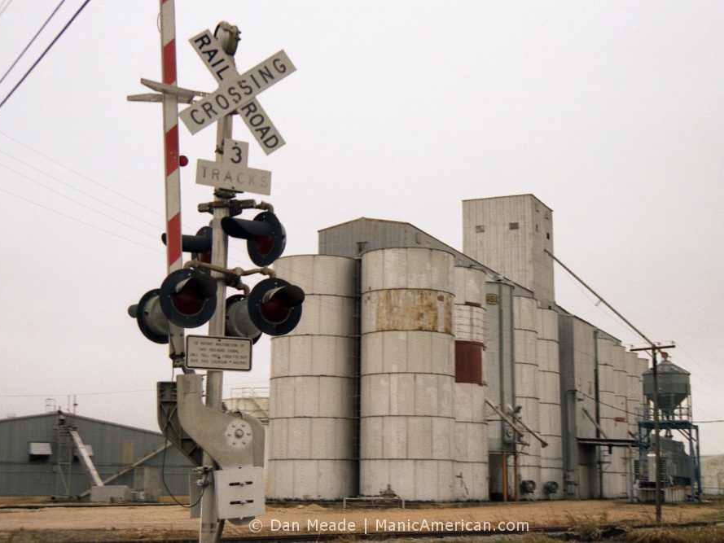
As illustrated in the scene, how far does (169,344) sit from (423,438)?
3177 cm

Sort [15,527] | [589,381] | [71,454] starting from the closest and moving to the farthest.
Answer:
1. [15,527]
2. [71,454]
3. [589,381]

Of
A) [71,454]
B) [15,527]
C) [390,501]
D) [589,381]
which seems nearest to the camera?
[15,527]

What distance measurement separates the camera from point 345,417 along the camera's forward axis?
41.6 metres

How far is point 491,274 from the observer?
177ft

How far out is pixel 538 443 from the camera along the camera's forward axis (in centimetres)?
5215

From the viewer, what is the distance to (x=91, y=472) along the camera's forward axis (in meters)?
45.5

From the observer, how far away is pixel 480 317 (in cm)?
4537

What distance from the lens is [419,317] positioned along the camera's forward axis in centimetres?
4073

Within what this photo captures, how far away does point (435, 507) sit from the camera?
125 ft

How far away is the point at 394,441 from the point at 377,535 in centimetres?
1703

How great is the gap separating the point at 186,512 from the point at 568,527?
54.0 feet

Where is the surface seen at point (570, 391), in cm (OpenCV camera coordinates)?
(1441, 833, 5801)

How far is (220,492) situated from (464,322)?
3706cm

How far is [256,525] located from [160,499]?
2098 cm

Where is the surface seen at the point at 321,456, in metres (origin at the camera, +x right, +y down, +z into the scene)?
(-1.95, 8.86, 40.49)

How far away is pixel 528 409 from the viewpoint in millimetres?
52006

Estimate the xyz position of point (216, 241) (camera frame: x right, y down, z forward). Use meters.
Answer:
(-1.51, -0.31, 8.81)

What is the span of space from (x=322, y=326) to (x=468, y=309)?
831 centimetres

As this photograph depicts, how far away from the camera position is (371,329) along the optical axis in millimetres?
41281

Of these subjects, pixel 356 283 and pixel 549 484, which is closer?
pixel 356 283

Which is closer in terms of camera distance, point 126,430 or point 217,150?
point 217,150

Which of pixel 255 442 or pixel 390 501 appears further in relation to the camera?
pixel 390 501
